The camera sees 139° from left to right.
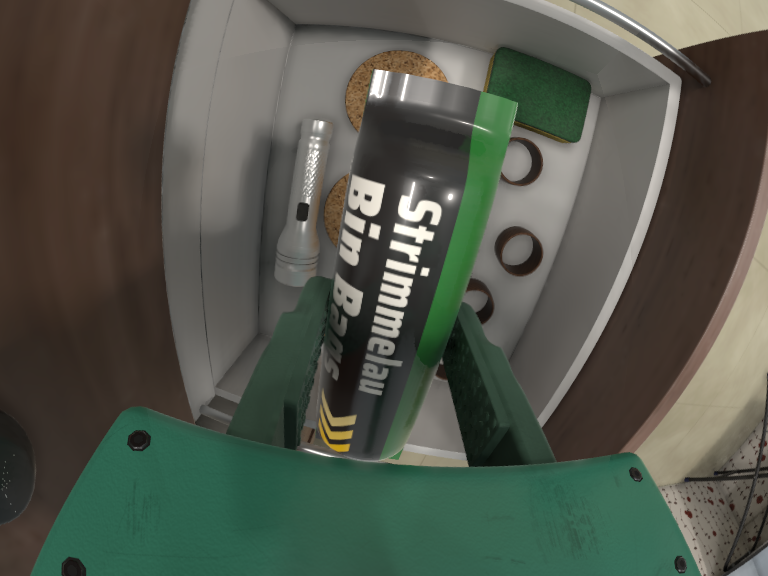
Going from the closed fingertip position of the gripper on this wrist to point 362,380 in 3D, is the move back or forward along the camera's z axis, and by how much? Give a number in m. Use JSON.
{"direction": "back", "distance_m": 0.036}

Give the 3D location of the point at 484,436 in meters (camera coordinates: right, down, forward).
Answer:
(0.028, 0.041, 0.078)

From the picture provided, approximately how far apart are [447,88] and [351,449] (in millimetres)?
149

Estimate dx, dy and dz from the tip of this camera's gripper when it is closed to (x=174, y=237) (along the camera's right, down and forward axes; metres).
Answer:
(-0.149, -0.042, 0.041)

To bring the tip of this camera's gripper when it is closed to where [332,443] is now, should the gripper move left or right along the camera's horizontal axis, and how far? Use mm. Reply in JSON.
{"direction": "left", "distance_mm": 25}

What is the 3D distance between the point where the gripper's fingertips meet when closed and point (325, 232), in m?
0.200

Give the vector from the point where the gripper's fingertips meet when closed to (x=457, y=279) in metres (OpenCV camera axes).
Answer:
(0.021, -0.009, -0.050)

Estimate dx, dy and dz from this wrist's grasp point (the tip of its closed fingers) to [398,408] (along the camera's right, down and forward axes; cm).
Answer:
(0.4, 4.1, -2.9)

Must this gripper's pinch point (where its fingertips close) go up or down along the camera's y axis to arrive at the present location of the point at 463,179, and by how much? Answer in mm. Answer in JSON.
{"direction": "up", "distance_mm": 36}

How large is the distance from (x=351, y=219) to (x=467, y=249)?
36mm

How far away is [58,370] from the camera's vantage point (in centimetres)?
6.6

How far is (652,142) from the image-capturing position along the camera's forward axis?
155 mm

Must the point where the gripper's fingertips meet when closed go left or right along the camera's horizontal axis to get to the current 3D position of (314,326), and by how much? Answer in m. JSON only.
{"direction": "left", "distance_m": 0.023}

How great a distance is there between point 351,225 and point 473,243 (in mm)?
38

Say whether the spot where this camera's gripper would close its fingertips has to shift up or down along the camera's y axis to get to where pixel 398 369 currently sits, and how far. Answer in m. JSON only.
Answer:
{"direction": "down", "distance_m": 0.022}

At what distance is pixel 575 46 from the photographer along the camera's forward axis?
0.152m

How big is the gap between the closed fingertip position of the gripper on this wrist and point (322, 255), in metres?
0.205

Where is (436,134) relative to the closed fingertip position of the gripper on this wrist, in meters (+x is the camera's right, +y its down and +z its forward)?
(0.015, -0.055, -0.055)

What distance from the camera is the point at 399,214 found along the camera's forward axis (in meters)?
0.084

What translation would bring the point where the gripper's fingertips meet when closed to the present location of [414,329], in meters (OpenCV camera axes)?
(0.008, 0.007, -0.047)
